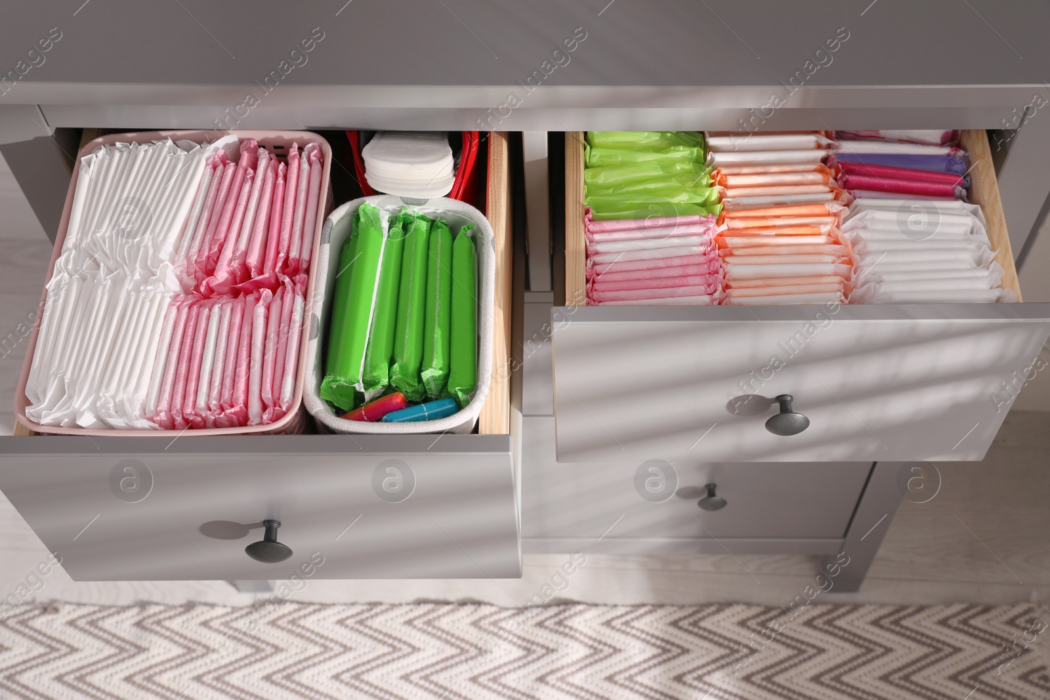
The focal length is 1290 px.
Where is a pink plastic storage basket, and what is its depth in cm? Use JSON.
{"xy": [197, 136], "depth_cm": 92.5}
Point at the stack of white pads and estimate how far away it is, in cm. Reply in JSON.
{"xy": [922, 253], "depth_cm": 87.9}
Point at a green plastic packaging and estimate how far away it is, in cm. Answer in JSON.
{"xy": [352, 309], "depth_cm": 86.3}
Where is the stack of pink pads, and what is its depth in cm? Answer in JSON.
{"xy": [239, 293], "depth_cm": 89.9}
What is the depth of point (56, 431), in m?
0.83
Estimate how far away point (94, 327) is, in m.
0.85
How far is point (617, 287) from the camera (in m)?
0.89
